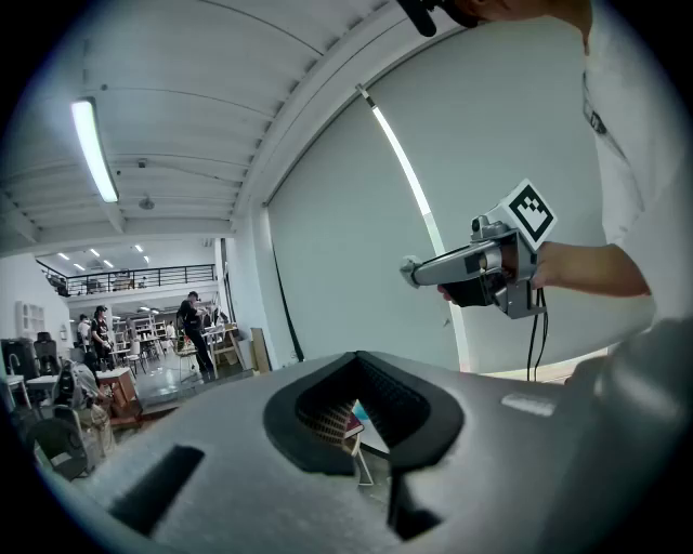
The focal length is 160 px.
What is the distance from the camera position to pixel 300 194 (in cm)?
146.6

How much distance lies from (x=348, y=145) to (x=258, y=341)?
2.54m

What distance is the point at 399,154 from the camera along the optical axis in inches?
30.66

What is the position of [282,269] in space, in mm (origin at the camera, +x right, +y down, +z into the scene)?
(-812, -50, 1861)

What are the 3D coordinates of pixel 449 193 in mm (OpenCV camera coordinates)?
(457, -373, 641)

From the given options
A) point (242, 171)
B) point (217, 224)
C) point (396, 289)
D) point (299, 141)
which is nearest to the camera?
point (396, 289)

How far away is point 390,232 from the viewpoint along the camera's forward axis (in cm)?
88.8

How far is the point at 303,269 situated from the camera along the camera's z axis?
5.040 ft

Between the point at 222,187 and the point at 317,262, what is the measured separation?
73.25 inches

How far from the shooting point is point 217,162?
1.34 m

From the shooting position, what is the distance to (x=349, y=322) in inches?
46.71

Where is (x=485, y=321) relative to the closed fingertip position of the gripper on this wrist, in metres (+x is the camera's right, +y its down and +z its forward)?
(0.598, 0.162, 0.487)

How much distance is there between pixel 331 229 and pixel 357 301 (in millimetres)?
570

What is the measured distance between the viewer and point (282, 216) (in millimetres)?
1752

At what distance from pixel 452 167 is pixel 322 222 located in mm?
977

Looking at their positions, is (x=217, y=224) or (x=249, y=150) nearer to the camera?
(x=249, y=150)

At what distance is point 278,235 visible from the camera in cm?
184.4

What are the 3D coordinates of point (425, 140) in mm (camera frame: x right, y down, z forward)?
(384, -693, 661)

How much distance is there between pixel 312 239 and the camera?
4.571 feet

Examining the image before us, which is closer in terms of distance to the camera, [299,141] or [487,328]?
[487,328]

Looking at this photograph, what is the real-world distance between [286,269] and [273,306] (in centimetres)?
47.2

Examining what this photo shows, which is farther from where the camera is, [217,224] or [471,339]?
[217,224]

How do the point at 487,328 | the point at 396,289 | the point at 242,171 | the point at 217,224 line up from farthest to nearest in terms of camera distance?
the point at 217,224 > the point at 242,171 > the point at 396,289 > the point at 487,328

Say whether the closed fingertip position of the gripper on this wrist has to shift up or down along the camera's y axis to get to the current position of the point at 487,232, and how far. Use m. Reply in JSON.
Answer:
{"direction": "up", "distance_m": 0.109}

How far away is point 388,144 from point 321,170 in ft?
2.12

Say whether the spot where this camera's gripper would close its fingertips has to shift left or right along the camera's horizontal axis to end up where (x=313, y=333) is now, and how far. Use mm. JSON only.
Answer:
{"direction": "left", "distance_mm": 376}

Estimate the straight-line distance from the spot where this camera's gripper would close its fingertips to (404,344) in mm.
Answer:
910
